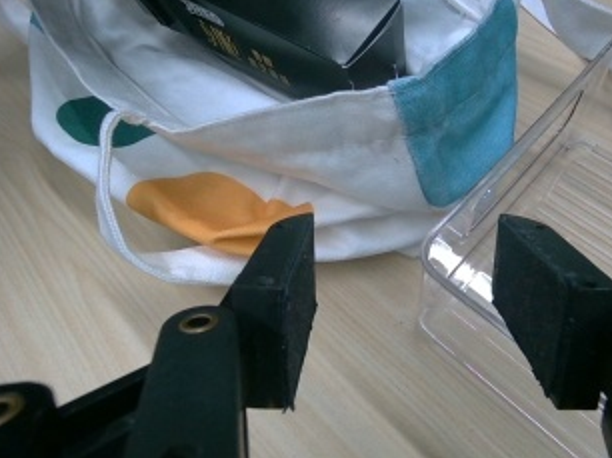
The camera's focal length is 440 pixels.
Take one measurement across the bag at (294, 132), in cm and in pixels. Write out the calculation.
True span ≈ 24.9 cm
Opposite edges: (37, 132), (513, 132)
Span in pixels = 513 - 37 = 476 px
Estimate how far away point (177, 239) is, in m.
0.238
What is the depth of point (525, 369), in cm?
19.5
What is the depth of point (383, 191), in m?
0.182
